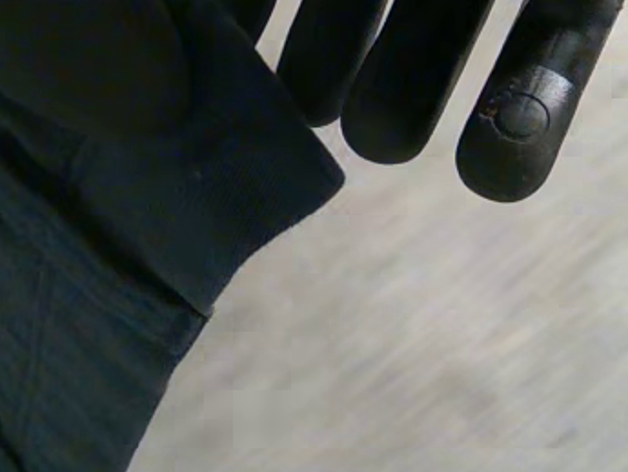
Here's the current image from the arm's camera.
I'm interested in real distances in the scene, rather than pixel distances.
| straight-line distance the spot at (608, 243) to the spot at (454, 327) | 139 mm. |
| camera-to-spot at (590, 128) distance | 579 mm. |
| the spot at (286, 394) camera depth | 514 mm. |
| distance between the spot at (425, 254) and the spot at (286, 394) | 143 mm. |
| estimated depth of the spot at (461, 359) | 525 mm. |
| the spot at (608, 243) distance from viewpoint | 554 mm. |
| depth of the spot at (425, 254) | 541 mm. |
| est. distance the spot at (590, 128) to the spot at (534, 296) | 149 mm. |
